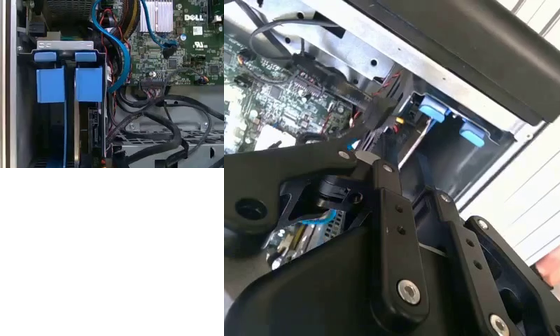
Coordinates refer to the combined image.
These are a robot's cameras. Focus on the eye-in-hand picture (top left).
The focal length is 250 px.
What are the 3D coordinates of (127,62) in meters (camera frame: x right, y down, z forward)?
(0.013, -0.020, 0.229)

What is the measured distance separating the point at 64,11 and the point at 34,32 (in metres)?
0.082

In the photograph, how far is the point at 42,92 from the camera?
18.6 centimetres

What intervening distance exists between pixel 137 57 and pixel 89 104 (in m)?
0.160

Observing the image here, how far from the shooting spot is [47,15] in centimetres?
25.2

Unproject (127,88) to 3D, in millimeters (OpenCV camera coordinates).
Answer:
(21, 6, 346)

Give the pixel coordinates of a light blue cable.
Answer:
(126, 61)

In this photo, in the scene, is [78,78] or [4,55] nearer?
[78,78]

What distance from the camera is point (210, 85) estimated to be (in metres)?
0.359

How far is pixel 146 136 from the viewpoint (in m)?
0.312

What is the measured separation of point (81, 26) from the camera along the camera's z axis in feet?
1.066

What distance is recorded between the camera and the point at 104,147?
0.199 meters

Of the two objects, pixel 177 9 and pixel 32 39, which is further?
pixel 177 9

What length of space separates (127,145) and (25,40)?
0.144 m

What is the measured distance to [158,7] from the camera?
34.1 centimetres

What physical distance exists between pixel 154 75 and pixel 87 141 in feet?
0.574

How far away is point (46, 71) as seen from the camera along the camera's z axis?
0.187 metres

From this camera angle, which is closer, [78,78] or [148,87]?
[78,78]
